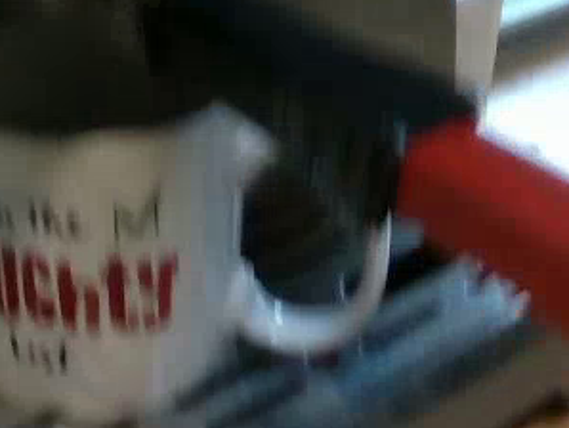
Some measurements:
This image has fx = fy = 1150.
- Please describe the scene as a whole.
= A white mug printed with black and red lettering stands on the left, with its handle extending towards the right. A dark bar crosses the upper part of the view, and a bright red object with a jagged lower edge is on the right. Bluish-grey streaks lie beneath them, and the whole image is strongly blurred, with bright light at the upper right.
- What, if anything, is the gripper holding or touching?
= The image is too blurred and closely framed to determine whether the gripper is holding or touching anything.
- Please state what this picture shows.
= The picture is a blurry close-up of a white mug with black and red lettering, with a dark bar and a red object nearby.
- distance from camera to the mug seen at (75, 239) in cm?
= 29.4
